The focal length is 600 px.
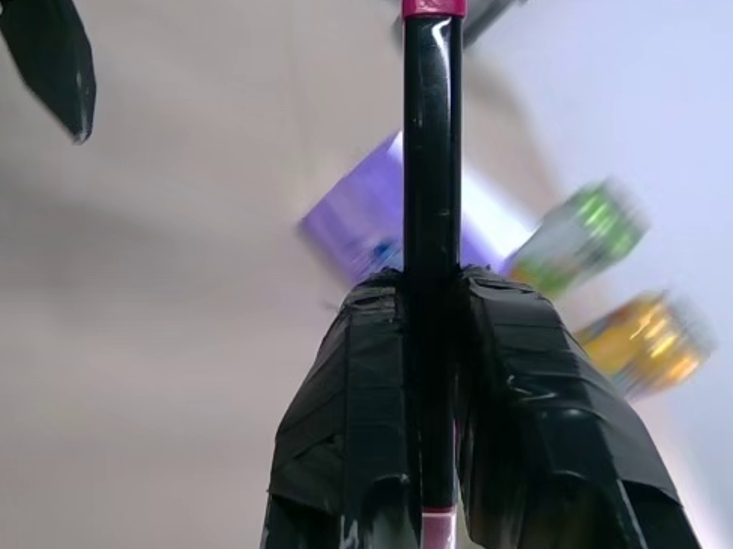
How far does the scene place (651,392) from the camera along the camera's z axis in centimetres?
37.2

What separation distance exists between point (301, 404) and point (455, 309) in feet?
0.096

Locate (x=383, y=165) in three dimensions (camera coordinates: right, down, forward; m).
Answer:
(0.010, -0.061, 0.330)

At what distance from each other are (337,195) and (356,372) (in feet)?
0.854

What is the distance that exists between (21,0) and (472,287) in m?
0.195

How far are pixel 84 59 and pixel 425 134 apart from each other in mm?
154

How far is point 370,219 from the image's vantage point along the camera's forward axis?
317mm

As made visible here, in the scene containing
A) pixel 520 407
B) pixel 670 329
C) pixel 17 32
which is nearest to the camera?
pixel 520 407

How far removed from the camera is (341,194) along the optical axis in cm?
31.9

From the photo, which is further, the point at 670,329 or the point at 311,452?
the point at 670,329

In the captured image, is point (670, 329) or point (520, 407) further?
point (670, 329)

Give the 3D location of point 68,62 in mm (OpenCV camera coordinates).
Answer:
(-97, -69, 186)

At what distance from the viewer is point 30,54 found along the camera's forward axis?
0.189 metres

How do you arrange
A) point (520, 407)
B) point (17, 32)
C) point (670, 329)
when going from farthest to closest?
point (670, 329) → point (17, 32) → point (520, 407)

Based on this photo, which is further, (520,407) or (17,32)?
(17,32)

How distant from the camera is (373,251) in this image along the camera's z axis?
0.320 m

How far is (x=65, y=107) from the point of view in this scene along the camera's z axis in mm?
186

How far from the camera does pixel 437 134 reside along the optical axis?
88 mm

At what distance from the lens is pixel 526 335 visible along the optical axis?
6.9cm

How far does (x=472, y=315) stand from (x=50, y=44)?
180 mm

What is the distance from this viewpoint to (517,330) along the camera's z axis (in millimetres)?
70

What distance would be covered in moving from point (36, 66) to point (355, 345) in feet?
0.580

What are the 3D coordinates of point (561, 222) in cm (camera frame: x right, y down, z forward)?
(14.0, -3.7, 42.3)
